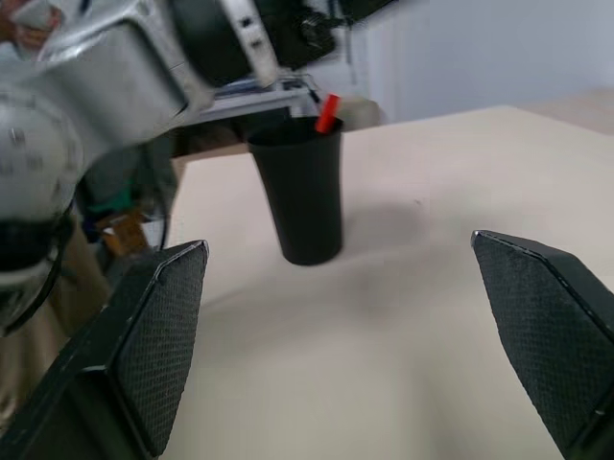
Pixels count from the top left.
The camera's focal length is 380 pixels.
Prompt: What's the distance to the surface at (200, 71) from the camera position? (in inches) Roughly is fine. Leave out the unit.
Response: 8

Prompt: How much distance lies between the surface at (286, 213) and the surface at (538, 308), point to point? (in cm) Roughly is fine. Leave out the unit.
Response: 24

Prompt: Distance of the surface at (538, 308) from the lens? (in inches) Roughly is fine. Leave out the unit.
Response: 3

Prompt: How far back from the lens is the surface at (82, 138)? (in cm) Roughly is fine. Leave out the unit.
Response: 19

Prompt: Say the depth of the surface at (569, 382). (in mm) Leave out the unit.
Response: 65

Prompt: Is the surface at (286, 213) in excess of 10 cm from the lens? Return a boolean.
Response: true

